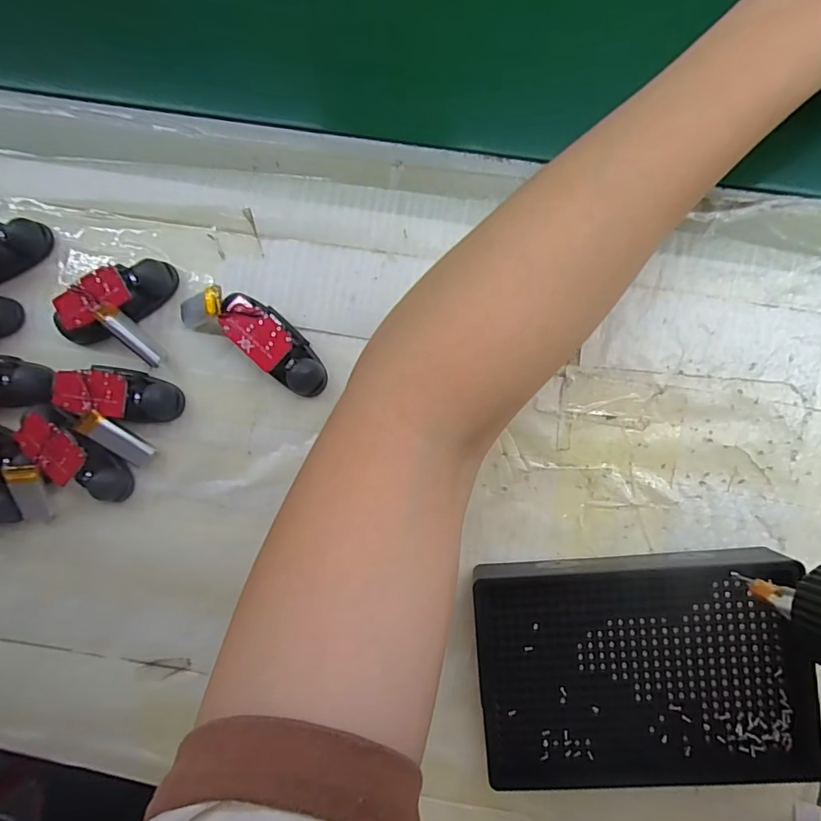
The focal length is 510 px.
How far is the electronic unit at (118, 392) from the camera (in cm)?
25.2
